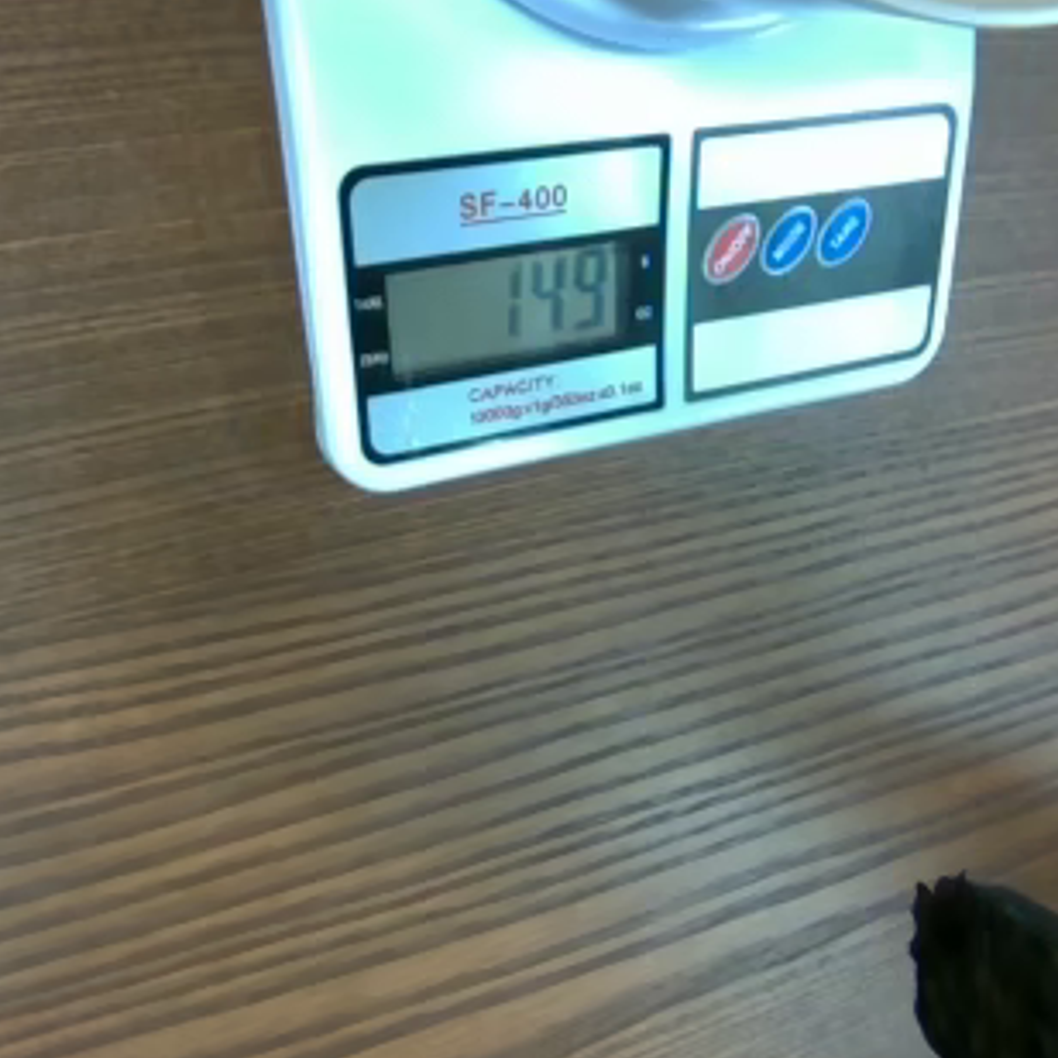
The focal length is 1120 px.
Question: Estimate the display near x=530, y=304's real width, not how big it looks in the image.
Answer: 18 millimeters

